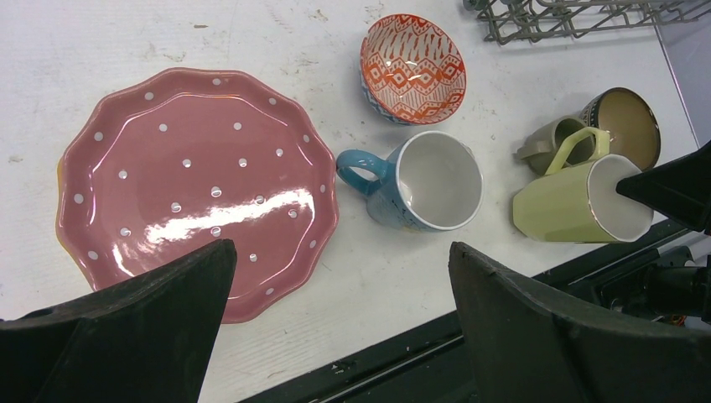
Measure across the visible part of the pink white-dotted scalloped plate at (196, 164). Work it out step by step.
Real span ≈ 19.8 cm
Edge pixels: (64, 155), (336, 223)
Span in pixels = √((336 - 64)² + (223 - 155)²) = 280 px
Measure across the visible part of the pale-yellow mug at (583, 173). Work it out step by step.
Real span ≈ 12.1 cm
Edge pixels: (583, 128), (583, 242)
Span in pixels = 242 - 128 = 114 px
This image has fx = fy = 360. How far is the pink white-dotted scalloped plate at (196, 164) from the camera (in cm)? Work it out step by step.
Distance from the camera = focal length · real span / span in pixels = 360 · 19.8 / 280 = 25.5 cm
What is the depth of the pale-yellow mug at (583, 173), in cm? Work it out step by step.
Distance from the camera = focal length · real span / span in pixels = 360 · 12.1 / 114 = 38.2 cm
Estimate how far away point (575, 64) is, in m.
0.522
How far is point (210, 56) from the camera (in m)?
0.349
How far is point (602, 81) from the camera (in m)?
0.536
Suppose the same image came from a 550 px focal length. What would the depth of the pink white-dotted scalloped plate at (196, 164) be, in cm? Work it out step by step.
Distance from the camera = focal length · real span / span in pixels = 550 · 19.8 / 280 = 38.9 cm
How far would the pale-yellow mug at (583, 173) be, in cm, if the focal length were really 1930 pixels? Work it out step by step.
Distance from the camera = focal length · real span / span in pixels = 1930 · 12.1 / 114 = 204.9 cm
